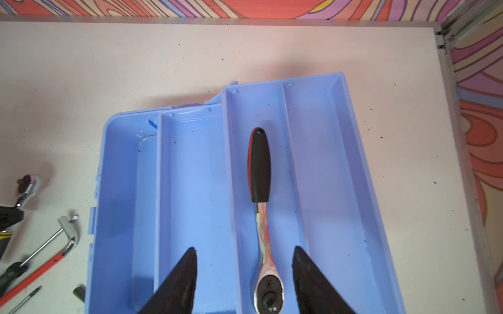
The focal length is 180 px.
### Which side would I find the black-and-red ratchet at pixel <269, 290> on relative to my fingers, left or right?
Right, judging by the image.

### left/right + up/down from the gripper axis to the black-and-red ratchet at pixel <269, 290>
The gripper should go 2.4cm right and 6.6cm down.

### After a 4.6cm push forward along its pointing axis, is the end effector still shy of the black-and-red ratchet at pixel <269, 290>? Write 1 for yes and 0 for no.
0

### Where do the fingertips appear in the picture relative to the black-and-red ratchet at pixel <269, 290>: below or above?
The fingertips appear above the black-and-red ratchet at pixel <269, 290> in the picture.

